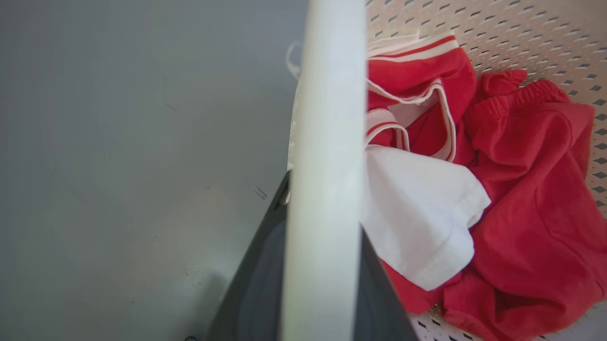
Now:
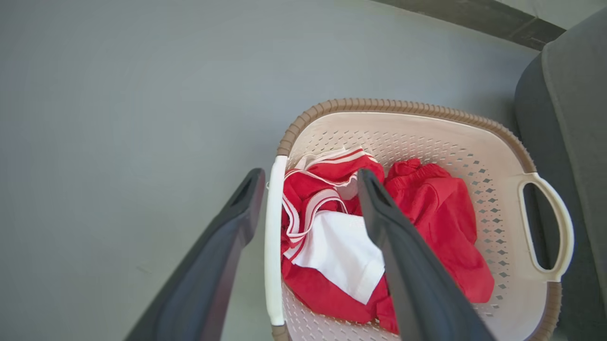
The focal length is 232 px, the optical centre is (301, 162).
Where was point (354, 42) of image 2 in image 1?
out of view
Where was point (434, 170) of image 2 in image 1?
[551, 90]
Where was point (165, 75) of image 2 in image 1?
out of view
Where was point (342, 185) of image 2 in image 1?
[412, 102]
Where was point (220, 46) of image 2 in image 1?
out of view
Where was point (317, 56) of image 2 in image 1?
out of view
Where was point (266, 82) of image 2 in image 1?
out of view
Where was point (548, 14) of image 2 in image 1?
out of view
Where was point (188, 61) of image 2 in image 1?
out of view
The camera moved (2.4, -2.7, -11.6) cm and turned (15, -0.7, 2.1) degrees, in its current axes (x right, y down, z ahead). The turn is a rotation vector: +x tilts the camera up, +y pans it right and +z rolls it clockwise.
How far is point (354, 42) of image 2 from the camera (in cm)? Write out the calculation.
Same point in image 1: out of view, so can't triangulate
Depth ≈ 38.0 cm
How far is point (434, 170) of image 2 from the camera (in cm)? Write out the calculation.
Same point in image 1: (551, 90)
Lens distortion: too large to triangulate
Depth ≈ 28.6 cm
